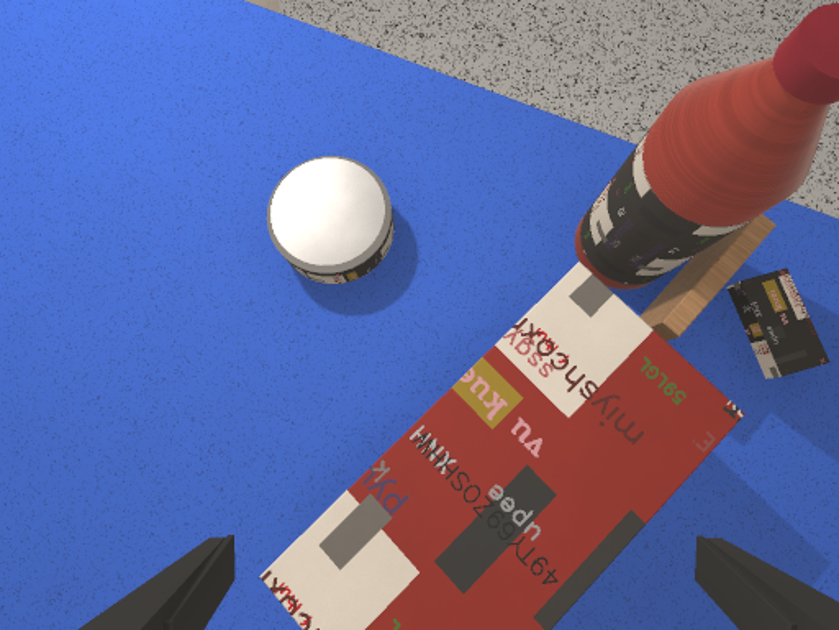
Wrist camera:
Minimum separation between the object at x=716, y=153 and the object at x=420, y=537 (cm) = 3.6
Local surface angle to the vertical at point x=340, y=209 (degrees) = 90
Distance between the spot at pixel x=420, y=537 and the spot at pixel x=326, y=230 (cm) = 19.7
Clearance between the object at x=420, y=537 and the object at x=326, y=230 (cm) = 9.9
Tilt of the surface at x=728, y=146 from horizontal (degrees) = 62
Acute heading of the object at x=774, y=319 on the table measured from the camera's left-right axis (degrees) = 74
